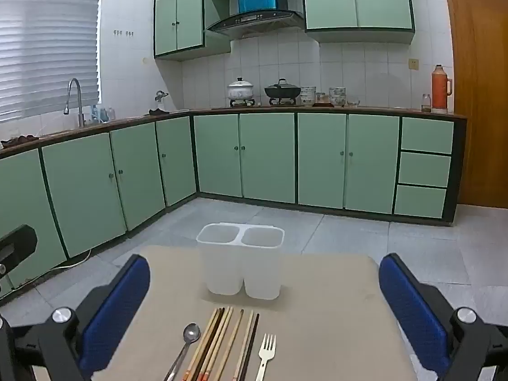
**Question:** On the screen, to get to the white plastic fork near (267, 350), which vertical direction does the translucent white two-compartment utensil holder near (239, 254) need to take?
**Answer:** down

**Question:** Is the translucent white two-compartment utensil holder near (239, 254) less wide than 6 centimetres? Answer yes or no.
**Answer:** no

**Question:** If someone slid the translucent white two-compartment utensil holder near (239, 254) over to the spoon near (191, 332), would it travel up or down in the frame?
**Answer:** down

